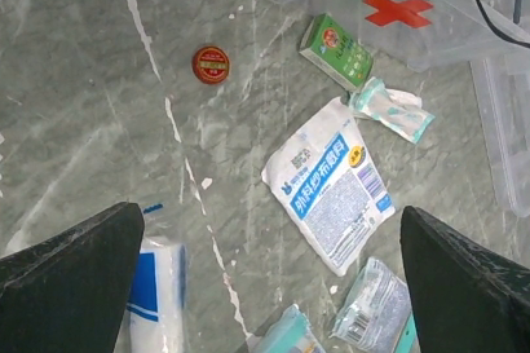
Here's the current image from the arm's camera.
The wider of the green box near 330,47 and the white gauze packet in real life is the white gauze packet.
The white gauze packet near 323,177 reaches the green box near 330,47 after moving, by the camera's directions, 0.5cm right, 10.1cm up and 0.5cm forward.
